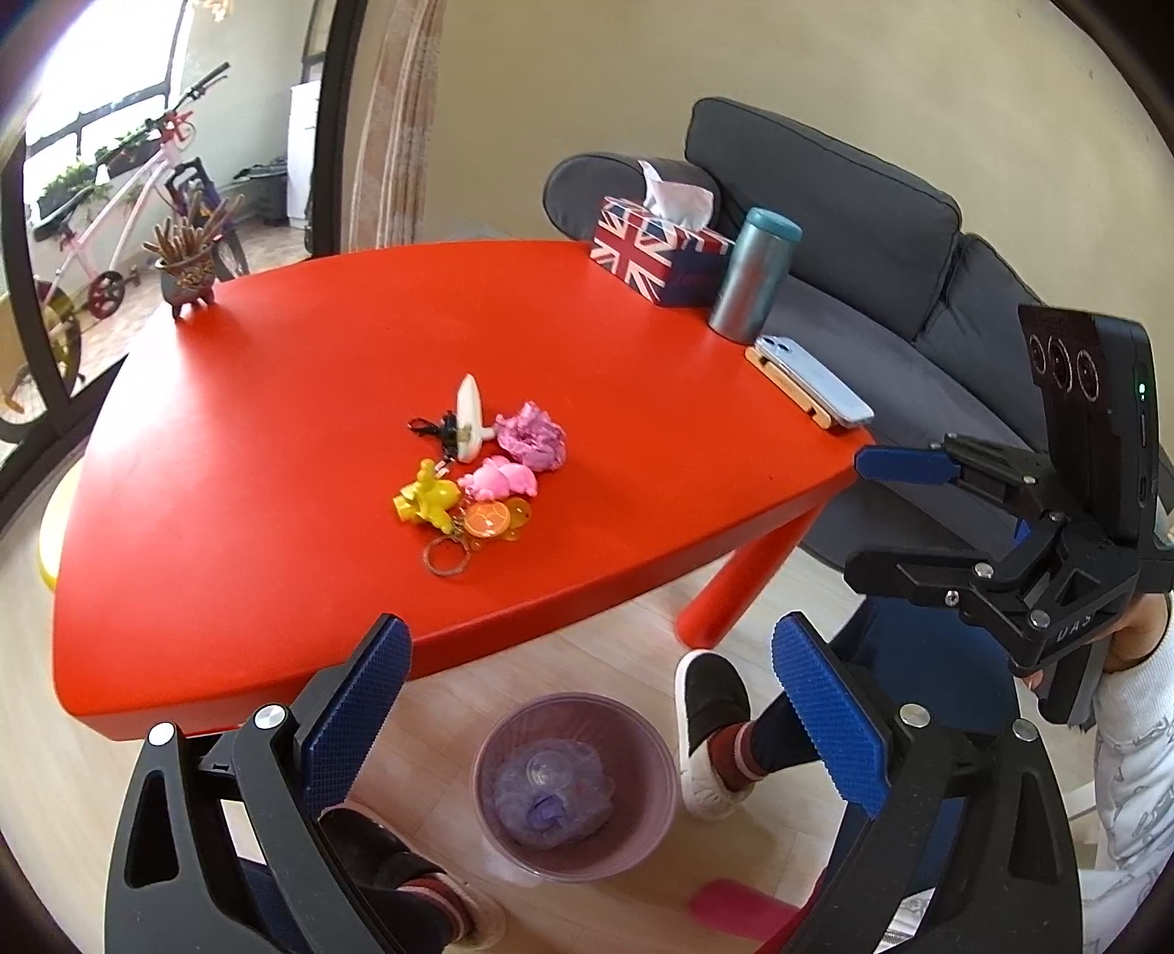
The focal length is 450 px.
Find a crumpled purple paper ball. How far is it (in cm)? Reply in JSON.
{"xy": [530, 435], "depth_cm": 26.7}
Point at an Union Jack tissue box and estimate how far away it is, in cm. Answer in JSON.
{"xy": [652, 253], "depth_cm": 48.0}
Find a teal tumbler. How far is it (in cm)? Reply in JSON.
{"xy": [750, 276], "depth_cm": 43.0}
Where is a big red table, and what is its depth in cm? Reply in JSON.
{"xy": [295, 515], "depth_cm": 21.6}
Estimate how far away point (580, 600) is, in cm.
24.2
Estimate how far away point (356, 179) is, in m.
1.018
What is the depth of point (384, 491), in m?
0.244
